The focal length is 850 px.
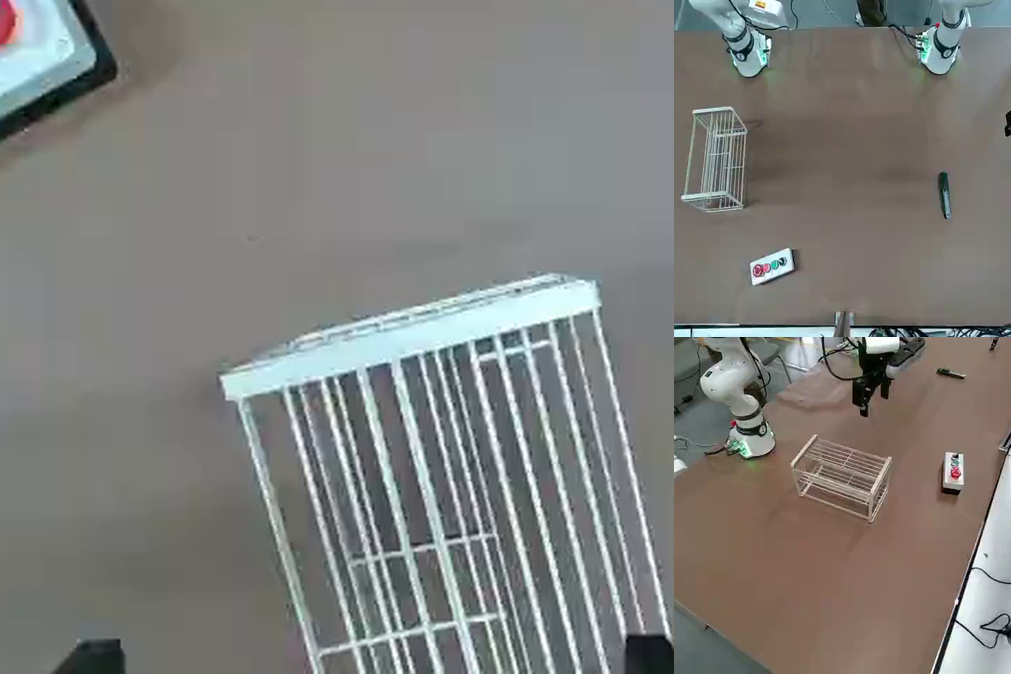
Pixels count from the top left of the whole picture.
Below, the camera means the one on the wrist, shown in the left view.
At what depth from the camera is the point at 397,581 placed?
57.6 centimetres

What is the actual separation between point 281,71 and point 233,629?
1.244 ft

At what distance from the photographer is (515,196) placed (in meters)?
0.539

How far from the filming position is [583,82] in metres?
0.526

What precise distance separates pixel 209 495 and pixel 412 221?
0.232 metres

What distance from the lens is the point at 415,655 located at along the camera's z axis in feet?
1.899

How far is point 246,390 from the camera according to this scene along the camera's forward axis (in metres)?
0.399

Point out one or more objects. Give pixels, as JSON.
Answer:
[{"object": "rack", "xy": [449, 539]}]

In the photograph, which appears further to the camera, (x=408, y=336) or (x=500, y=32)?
(x=500, y=32)

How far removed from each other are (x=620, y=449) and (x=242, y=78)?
1.139 feet

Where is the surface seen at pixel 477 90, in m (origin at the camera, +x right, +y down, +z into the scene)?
(0.091, -0.158, 0.537)

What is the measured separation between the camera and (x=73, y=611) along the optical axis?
0.613 m

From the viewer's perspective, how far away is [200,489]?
23.27 inches

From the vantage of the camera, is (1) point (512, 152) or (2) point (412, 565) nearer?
(2) point (412, 565)

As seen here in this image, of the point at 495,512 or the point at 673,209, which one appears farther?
the point at 495,512

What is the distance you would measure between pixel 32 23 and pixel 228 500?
32.0 centimetres

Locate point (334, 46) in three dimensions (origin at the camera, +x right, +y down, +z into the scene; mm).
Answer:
(-1, -186, 549)

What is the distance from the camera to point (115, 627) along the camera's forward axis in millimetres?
610
